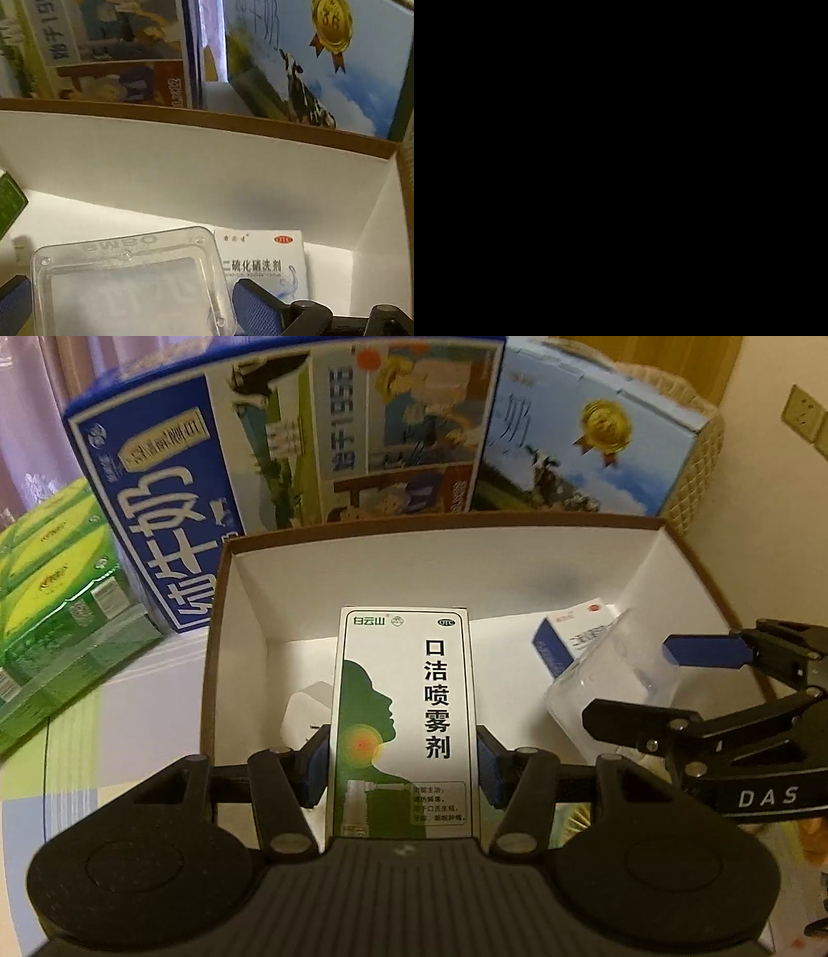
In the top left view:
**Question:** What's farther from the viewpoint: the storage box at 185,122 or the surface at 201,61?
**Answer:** surface at 201,61

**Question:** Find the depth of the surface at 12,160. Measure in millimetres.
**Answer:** 323

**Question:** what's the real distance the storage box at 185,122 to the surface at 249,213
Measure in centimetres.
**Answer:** 9.3

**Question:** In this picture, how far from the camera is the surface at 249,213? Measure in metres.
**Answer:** 0.294

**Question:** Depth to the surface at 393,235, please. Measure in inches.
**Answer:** 8.0

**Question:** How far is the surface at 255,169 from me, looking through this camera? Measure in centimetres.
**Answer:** 26.0

